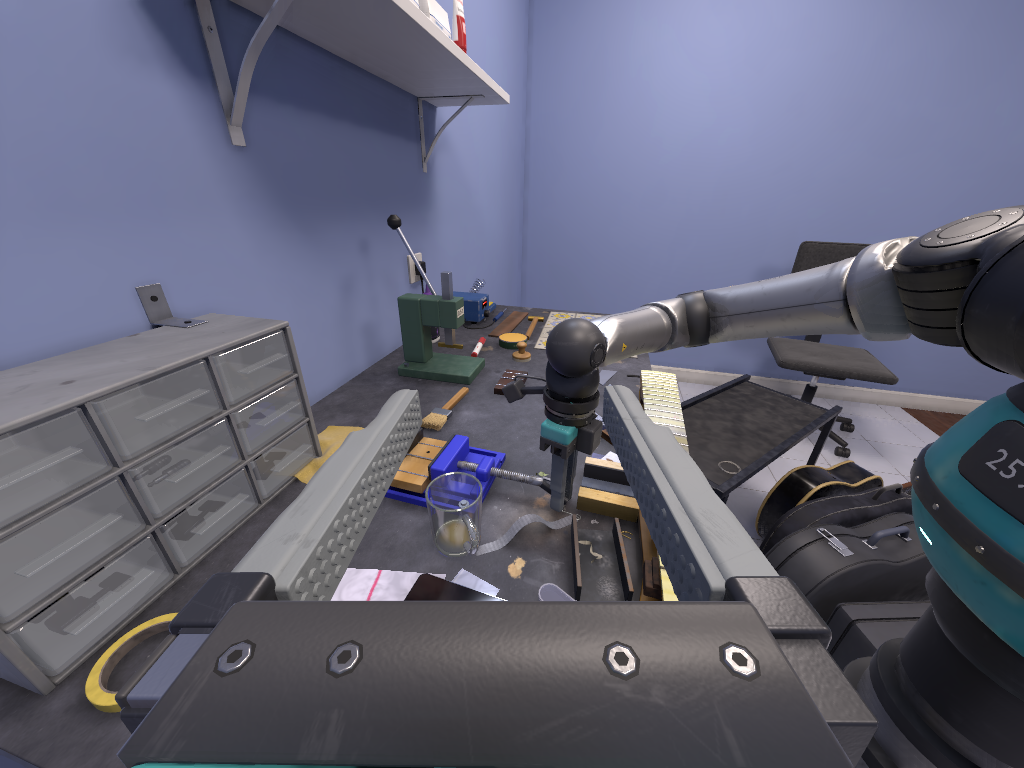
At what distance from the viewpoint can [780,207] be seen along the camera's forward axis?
6.996ft

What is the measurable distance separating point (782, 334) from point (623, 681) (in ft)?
1.805

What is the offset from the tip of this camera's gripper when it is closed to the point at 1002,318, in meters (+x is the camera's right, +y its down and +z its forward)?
(0.336, -0.054, 0.090)

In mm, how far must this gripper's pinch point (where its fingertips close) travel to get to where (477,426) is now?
580

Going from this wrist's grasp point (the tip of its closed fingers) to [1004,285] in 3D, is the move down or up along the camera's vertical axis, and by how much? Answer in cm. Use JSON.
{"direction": "up", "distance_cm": 7.7}

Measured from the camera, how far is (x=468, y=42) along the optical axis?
4.486 ft

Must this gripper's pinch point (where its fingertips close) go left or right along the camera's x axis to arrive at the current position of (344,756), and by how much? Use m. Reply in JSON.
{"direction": "left", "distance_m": 0.018}

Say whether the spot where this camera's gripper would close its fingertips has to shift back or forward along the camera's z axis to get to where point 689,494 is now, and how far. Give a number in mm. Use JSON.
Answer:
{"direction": "back", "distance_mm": 74}

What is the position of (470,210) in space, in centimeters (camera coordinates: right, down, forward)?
(-17.5, -73.0, 158.6)

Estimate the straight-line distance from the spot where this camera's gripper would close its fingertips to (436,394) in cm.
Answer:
70.9

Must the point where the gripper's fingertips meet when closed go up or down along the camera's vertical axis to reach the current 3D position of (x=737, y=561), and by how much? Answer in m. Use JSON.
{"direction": "down", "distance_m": 0.026}

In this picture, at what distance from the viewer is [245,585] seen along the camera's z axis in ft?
0.232

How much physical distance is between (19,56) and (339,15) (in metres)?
0.403

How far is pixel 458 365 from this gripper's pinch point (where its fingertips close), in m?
0.789

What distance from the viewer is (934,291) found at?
0.327 metres

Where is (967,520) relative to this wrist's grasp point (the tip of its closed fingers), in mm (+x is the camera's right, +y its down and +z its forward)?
(303, 81, 82)

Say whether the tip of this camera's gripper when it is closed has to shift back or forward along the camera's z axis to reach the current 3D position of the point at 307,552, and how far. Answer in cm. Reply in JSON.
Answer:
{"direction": "back", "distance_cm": 8.6}

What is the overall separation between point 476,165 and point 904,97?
212.4 centimetres

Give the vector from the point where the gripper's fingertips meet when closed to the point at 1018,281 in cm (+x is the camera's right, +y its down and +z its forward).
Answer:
(33.8, -7.8, 8.3)

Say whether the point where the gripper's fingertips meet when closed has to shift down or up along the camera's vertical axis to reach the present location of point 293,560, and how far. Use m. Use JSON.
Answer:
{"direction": "down", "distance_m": 0.028}
